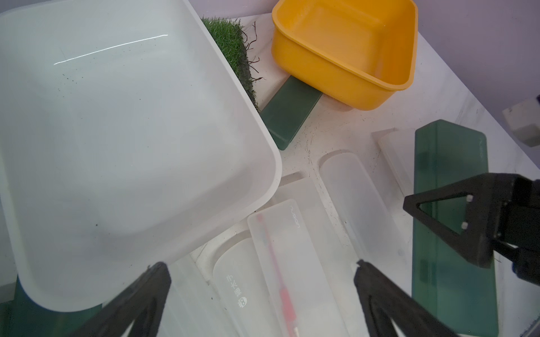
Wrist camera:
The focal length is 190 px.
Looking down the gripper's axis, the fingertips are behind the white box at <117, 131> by 20.3 cm.
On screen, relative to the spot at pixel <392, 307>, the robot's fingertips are higher.
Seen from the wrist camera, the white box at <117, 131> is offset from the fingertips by 21.5 cm to the left.
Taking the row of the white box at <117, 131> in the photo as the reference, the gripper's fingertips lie below it.
